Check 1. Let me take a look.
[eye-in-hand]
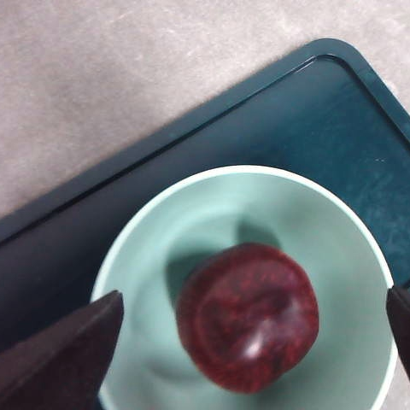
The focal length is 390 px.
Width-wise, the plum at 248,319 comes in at 6.0 cm.
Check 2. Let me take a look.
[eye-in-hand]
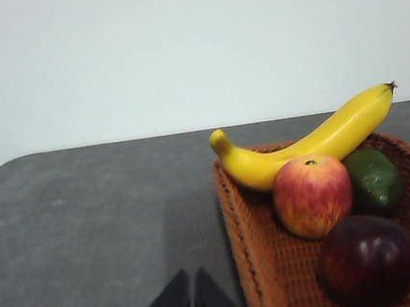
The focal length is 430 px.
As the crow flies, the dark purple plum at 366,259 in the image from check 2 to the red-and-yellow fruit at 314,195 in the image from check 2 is 8.6 cm.
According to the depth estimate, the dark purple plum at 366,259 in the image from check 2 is 28.5 cm from the camera.
